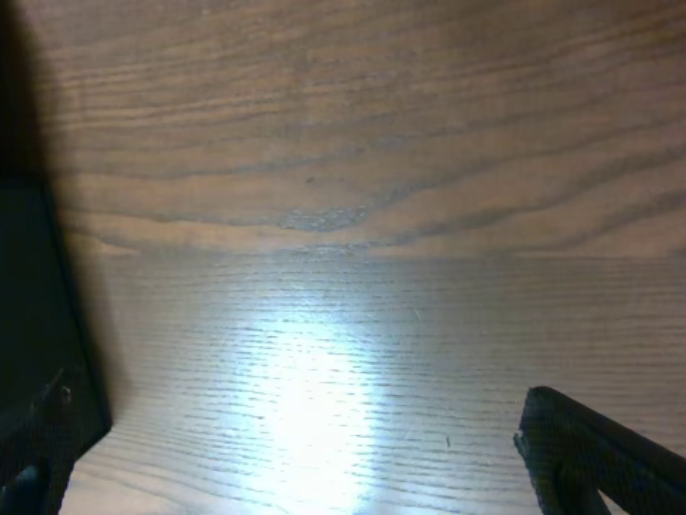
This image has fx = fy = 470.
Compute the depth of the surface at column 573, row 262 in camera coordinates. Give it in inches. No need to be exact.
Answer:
About 9 in from the camera.
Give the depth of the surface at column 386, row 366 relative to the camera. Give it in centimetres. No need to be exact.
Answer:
It's roughly 26 cm from the lens.
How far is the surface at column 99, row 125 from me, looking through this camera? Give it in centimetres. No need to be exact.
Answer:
Depth: 27 cm.
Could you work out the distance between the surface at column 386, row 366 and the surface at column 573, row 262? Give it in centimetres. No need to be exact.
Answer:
Looks like 11 cm.
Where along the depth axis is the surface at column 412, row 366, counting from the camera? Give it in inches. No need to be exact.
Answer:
The camera is 10 in from the surface at column 412, row 366.
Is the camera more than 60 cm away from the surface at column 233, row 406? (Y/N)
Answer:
N
